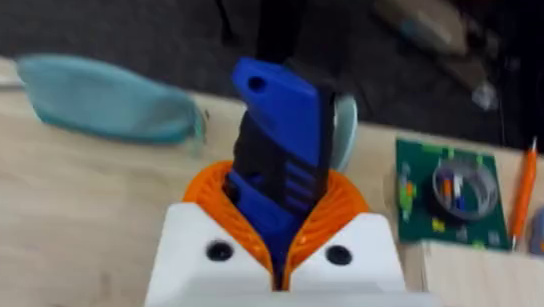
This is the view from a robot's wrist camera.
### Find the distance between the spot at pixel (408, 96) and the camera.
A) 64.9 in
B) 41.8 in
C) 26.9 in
A)

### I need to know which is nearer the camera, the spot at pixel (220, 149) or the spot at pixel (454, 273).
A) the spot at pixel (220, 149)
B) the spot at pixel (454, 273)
B)

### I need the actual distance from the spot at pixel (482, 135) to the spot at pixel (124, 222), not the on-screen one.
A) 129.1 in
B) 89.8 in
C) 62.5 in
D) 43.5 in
C)

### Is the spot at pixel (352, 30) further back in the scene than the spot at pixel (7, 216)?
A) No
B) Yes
B)

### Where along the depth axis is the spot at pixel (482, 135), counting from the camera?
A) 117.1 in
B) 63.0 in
B)

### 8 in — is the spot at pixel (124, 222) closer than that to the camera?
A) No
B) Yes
A)

